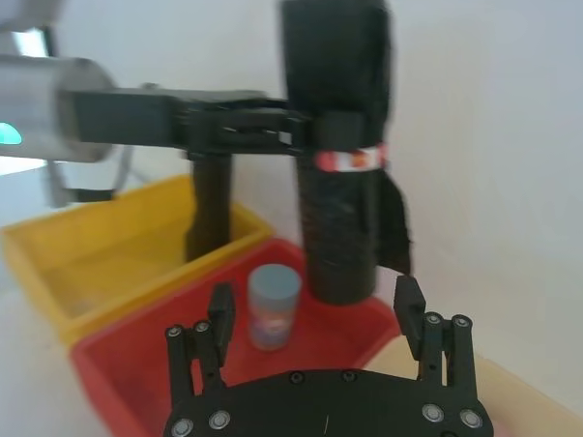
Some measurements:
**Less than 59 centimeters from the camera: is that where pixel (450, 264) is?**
yes

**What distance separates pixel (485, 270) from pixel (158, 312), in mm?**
284

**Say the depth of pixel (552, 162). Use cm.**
24.5

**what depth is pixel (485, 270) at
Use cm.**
30.4

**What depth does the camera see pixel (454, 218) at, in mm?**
308

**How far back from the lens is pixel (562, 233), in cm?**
25.6

